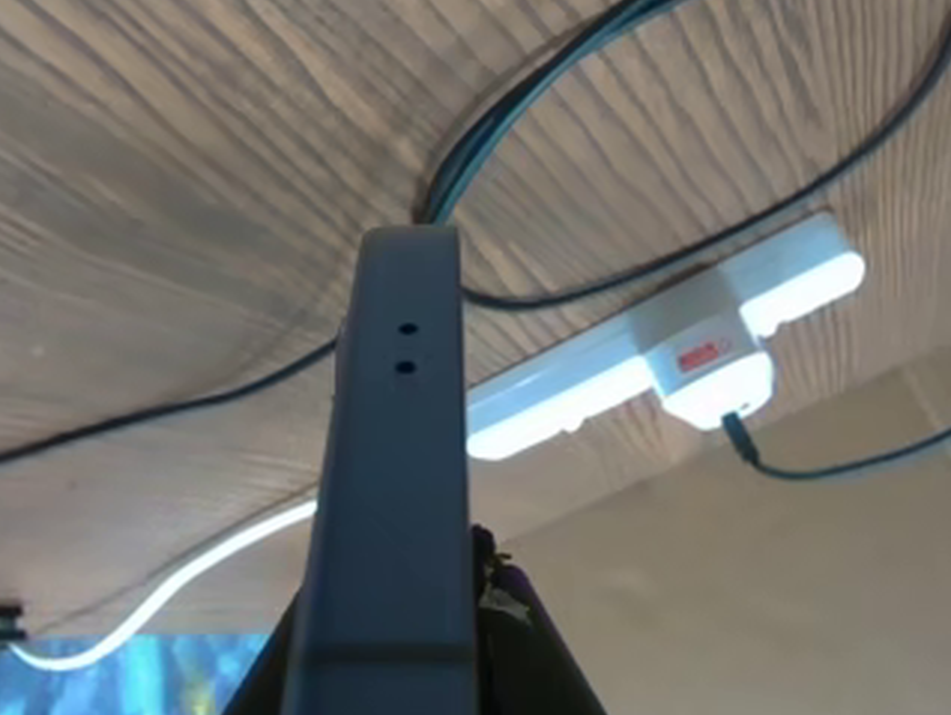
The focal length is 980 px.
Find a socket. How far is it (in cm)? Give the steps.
Location: (808, 285)
Edges: (490, 459), (862, 273)
Size in pixels = sqrt((862 - 490)^2 + (459 - 273)^2) = 416 px
True size: about 20.3 cm
Depth = focal length * true size / size in pixels = 980 * 20.3 / 416 = 47.8 cm
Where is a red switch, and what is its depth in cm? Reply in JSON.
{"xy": [698, 360], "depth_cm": 42.4}
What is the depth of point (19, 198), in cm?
24.9
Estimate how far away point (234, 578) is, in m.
0.644
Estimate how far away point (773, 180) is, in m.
0.390
